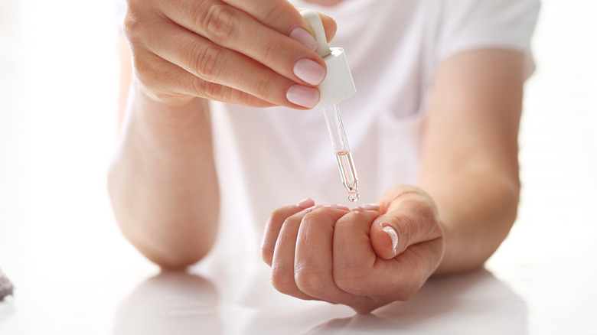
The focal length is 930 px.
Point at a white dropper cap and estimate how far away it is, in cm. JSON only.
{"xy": [334, 64], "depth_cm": 48.4}
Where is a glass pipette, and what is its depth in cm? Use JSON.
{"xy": [333, 97], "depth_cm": 48.8}
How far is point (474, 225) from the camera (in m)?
0.637
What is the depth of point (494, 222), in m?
0.659
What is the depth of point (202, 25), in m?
0.490
